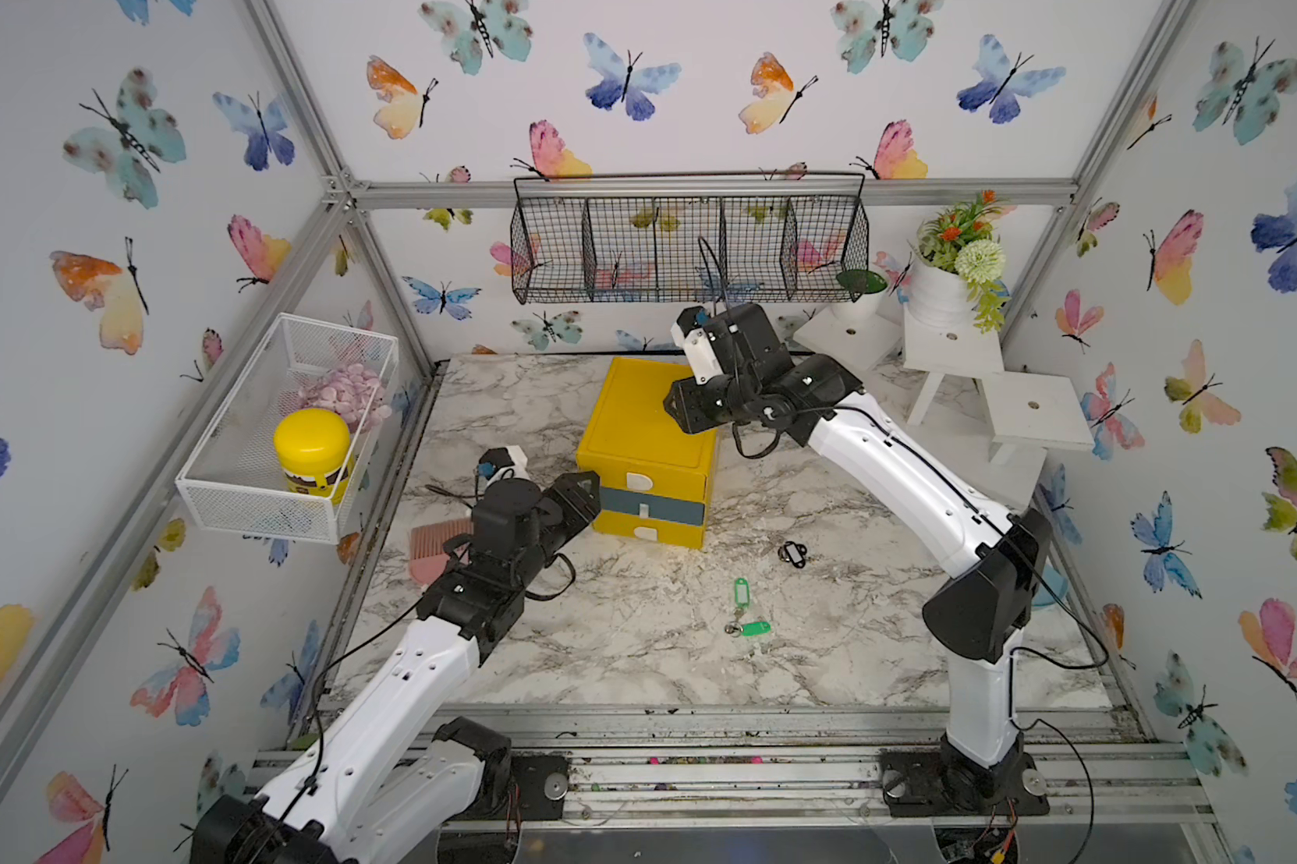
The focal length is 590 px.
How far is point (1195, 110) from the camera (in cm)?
75.9
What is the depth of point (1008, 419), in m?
0.940
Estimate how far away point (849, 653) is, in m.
0.864
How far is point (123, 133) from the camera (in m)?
0.617
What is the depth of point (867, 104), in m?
0.882
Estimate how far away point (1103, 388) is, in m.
0.931
